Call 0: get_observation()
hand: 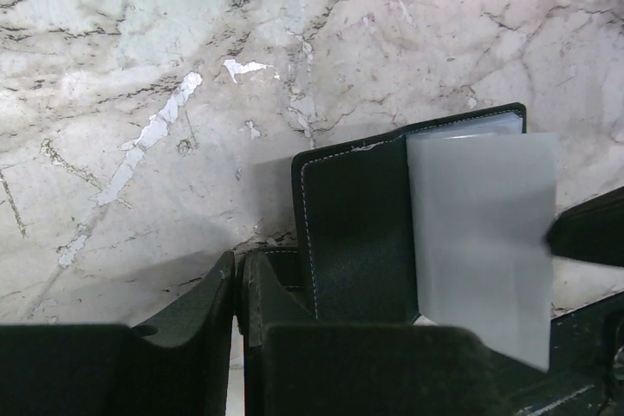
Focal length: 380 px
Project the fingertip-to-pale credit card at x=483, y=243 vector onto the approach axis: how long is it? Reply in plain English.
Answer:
The remaining forward travel before the fingers are even with the pale credit card at x=483, y=243 is 0.6 cm.
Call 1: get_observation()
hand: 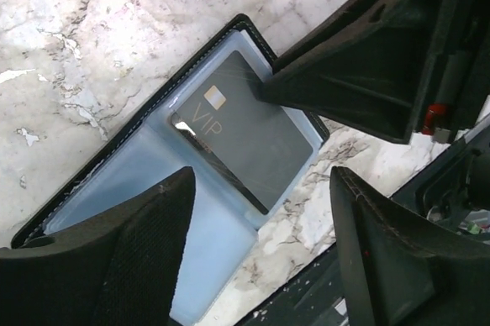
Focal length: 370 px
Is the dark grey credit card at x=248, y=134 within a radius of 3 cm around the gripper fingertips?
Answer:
No.
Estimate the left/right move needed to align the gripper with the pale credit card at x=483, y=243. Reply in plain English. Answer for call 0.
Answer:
The lateral move that lines the hand up with the pale credit card at x=483, y=243 is 9.9 cm to the right.
